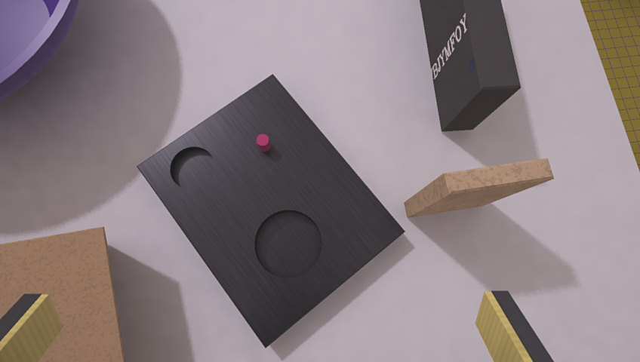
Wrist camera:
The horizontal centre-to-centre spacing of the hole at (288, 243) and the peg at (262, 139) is 4.5 cm.
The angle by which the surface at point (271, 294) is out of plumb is 90°.
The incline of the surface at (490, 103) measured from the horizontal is 90°.
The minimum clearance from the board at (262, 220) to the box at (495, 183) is 0.7 cm.
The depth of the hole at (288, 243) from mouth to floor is 0.7 cm.
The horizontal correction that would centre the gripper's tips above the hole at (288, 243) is 2.1 cm.
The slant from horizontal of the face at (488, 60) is 0°.
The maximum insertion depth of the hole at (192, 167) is 0.4 cm.
